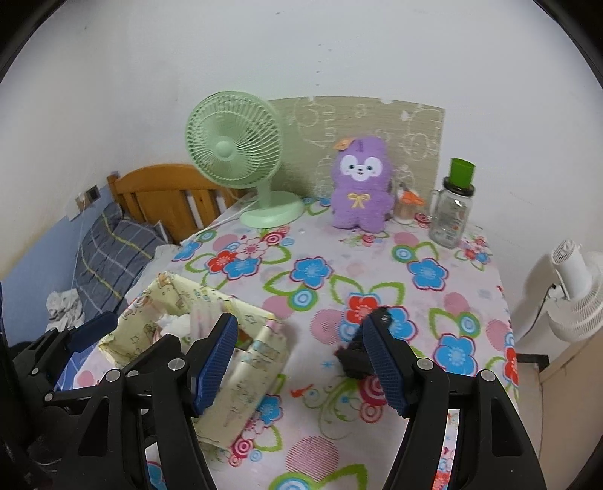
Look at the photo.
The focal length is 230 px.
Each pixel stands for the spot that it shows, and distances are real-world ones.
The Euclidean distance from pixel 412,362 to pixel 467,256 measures 18.3 inches.
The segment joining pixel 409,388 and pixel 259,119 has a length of 16.8 inches.
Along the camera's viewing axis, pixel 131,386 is 2.5 inches out.
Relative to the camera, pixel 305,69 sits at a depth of 16.8 inches.
